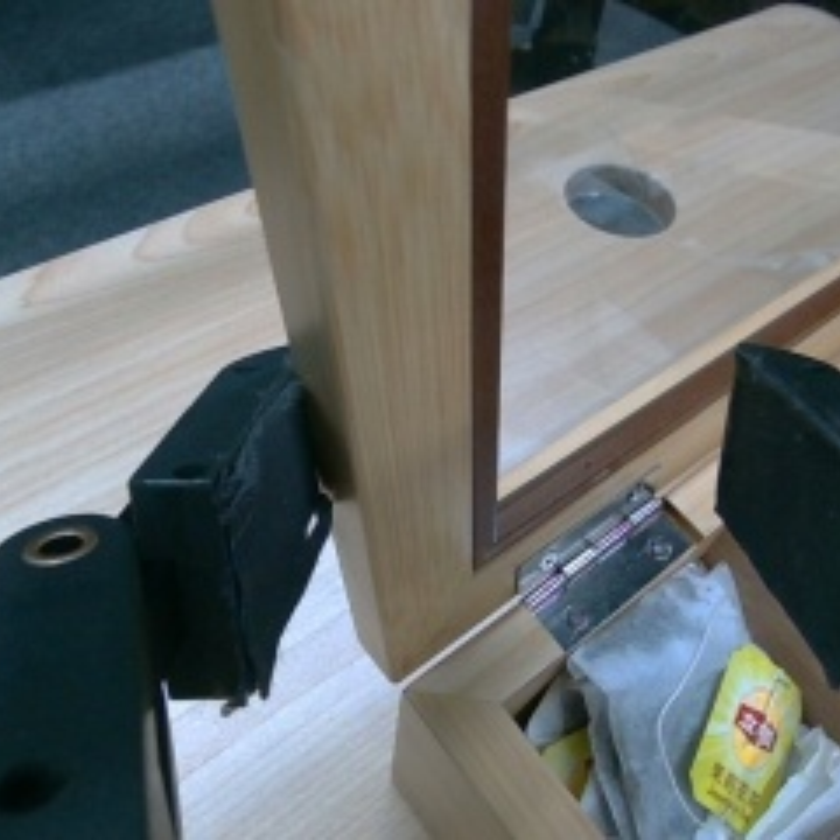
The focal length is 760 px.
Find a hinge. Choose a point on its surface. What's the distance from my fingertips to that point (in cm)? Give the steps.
Where the fingertips would meet: at (536, 433), depth ~ 11.2 cm
Hinge: at (610, 554), depth ~ 14.9 cm
Forward = object depth - fingertip depth = 14.9 - 11.2 = 3.7 cm
Right of the fingertips ~ 1.8 cm
Down from the fingertips ~ 2.4 cm
Total distance = sqrt(forward**2 + right**2 + down**2) = sqrt(3.7**2 + 1.8**2 + 2.4**2) = 4.8 cm
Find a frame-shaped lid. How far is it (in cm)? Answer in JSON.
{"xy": [369, 78], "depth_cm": 6.4}
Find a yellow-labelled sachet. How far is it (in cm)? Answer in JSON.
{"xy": [743, 747], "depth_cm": 14.9}
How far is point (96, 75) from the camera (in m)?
1.448
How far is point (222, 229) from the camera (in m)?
0.298
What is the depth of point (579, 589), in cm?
14.4
